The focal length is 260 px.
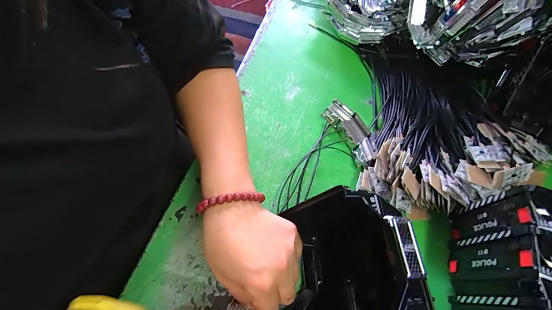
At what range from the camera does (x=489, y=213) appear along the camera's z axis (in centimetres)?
26.6

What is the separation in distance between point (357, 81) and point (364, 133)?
122 mm

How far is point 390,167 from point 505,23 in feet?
0.761

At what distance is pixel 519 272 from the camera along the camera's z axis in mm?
211

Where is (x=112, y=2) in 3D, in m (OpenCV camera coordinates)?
(-0.114, -0.106, 0.179)

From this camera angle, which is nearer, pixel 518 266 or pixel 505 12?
pixel 518 266

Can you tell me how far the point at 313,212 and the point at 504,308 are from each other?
178 mm

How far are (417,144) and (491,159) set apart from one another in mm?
82

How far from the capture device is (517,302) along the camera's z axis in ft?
0.674

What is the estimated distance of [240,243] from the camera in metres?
0.221

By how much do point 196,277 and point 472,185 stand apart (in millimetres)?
338

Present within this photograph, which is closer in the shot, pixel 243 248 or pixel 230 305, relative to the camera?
pixel 243 248

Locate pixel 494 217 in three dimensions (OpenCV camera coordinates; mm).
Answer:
(223, 64, 262)

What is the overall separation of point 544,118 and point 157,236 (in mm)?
600

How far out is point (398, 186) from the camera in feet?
1.021

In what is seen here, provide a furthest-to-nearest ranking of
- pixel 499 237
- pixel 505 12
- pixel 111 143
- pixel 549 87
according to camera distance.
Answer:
pixel 549 87
pixel 505 12
pixel 499 237
pixel 111 143

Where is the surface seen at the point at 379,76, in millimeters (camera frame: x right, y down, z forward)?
(176, -134, 437)

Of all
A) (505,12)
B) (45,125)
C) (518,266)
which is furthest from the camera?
(505,12)

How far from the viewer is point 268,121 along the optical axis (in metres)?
0.380

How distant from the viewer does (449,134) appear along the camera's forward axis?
1.176 ft

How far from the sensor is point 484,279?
0.797 feet

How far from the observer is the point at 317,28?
19.21 inches

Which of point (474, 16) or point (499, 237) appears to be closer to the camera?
point (499, 237)
